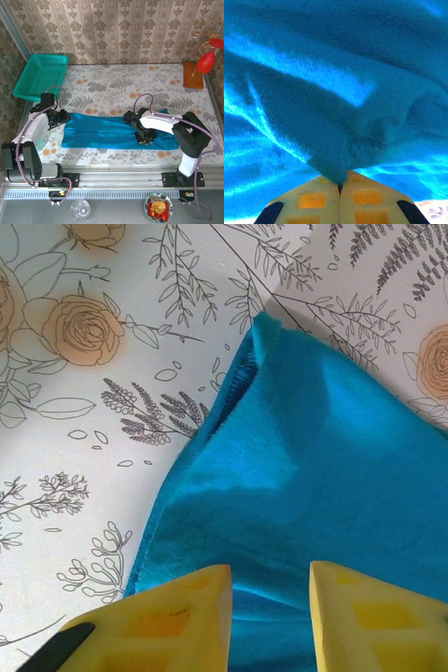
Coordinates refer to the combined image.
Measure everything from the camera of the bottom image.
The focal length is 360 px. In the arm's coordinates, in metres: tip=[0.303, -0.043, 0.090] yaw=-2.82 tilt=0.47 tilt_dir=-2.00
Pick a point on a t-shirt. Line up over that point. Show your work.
T-shirt: at (336, 467)
Where the gripper would land: (223, 516)
Error right in the picture ≈ 0.054 m
Error up in the picture ≈ 0.017 m
Picture right, in the arm's axes = (cos(yaw), sin(yaw)) = (cos(-2.82), sin(-2.82)) = (-0.949, -0.316)
Picture up, in the arm's axes = (-sin(yaw), cos(yaw)) = (0.316, -0.949)
Move = error right * picture right + error up * picture up = 0.054 * (-0.949, -0.316) + 0.017 * (0.316, -0.949) = (-0.046, -0.033) m
Goal = tip + move = (0.303, -0.043) + (-0.046, -0.033) = (0.257, -0.076) m
Distance to move = sqrt((-0.046)^2 + (-0.033)^2) = 0.057 m
Lined up already (within 0.02 m)? 0.057 >= 0.02, so no
